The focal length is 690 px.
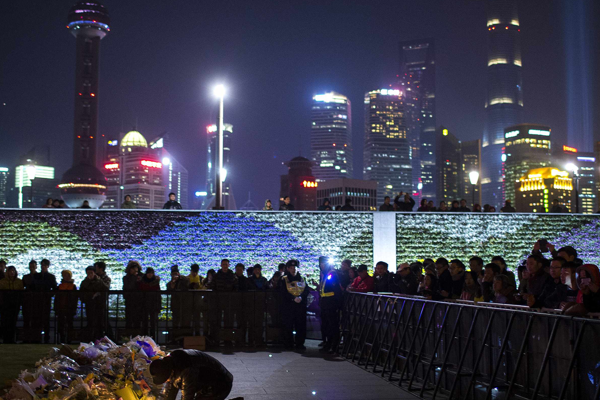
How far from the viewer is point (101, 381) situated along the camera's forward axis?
7.91m

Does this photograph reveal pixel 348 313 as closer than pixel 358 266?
Yes

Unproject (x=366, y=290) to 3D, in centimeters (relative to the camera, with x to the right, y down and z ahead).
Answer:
(147, 199, 1512)

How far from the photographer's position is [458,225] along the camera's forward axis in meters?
27.3

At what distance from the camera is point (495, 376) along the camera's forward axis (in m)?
7.94

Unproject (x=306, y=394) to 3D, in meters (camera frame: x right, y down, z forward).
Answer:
(0.10, 2.81, 9.98)

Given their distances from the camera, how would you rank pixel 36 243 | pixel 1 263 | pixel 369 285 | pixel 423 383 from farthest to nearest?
1. pixel 36 243
2. pixel 1 263
3. pixel 369 285
4. pixel 423 383

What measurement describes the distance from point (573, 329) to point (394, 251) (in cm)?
2001

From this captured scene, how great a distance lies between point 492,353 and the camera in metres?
8.46

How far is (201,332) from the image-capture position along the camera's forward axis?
16137 millimetres

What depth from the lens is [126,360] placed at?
9.21 m

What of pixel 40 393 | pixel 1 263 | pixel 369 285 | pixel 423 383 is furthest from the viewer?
pixel 1 263

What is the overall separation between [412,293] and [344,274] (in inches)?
72.8

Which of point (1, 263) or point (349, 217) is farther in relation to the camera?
point (349, 217)

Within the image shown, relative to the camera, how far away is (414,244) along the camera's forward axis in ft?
87.9

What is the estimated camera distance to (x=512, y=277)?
1105 centimetres

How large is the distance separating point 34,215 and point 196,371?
20032mm

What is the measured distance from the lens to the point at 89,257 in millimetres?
25763

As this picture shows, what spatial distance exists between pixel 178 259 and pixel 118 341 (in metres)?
10.2

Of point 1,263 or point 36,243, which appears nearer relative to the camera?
point 1,263

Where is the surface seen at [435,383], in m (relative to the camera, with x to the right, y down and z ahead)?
(2.08, 2.80, 10.51)

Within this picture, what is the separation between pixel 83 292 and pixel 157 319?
181cm

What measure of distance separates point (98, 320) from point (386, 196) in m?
14.3
